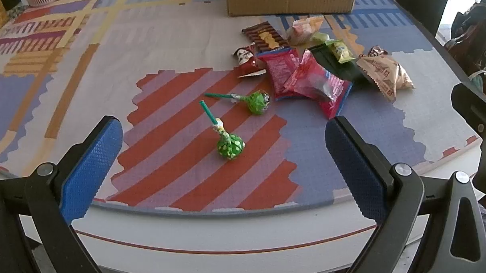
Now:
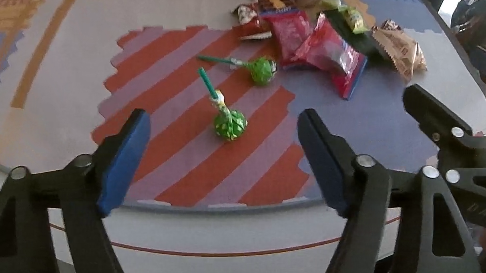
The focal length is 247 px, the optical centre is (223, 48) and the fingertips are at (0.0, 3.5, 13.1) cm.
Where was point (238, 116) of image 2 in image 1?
[236, 139]
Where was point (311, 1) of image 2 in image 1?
[302, 39]
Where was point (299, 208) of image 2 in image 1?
[290, 212]
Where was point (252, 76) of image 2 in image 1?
[249, 107]
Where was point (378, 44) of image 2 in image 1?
[362, 70]
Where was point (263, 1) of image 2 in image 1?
[260, 43]
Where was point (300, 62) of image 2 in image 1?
[290, 93]
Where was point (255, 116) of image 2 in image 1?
[252, 139]
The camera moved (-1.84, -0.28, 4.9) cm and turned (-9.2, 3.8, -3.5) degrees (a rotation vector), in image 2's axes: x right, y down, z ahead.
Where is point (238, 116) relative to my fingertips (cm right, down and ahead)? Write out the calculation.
In image 1: (236, 139)
Lens distortion: small
Corrected for the turn = (236, 139) rotated by (9.2, -3.8, 3.5) degrees = (215, 96)
Shift in x = 215 - 238 = -23 px
Pixels from centre = 215 - 223 = -8 px
Depth = (focal length · move right - pixels from centre · move ahead) / shift = (247 · (-1.84) - (-8) · 4.9) / (-23) = (-454.48 - (-39.2)) / (-23) = -415.28 / (-23) = 18.1 cm
Right of the camera = (x - centre x) · depth / focal length = (238 - 223) · 18.1 / 247 = 1.1 cm
Down from the camera = (y - centre y) · depth / focal length = (116 - 48) · 18.1 / 247 = 5.0 cm
From the fingertips = (right, down, depth) - fingertips = (1.1, 5.0, 18.1) - (0.0, 3.5, 13.1) = (1.1, 1.5, 5.0) cm
Between the fingers? no
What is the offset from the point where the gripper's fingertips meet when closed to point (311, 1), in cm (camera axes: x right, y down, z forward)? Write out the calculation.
In image 1: (302, 39)
Lens distortion: too large to triangulate
Estimated depth ≈ 28.2 cm
Right of the camera ≈ 10.7 cm
Down from the camera ≈ -5.7 cm
From the fingertips = (right, down, depth) - fingertips = (10.7, -5.7, 28.2) - (0.0, 3.5, 13.1) = (10.7, -9.2, 15.1) cm
Between the fingers? no
